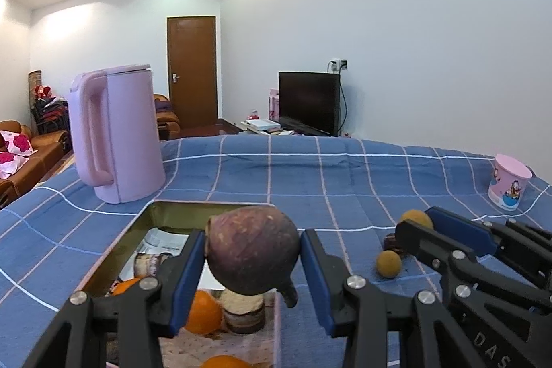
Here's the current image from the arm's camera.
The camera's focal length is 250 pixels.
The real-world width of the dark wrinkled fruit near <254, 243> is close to 43 millimeters.
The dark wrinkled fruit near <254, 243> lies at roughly 104 millimeters from the camera.
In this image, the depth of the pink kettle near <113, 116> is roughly 308 millimeters.
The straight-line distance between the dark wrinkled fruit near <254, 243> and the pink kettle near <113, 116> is 308 millimeters.
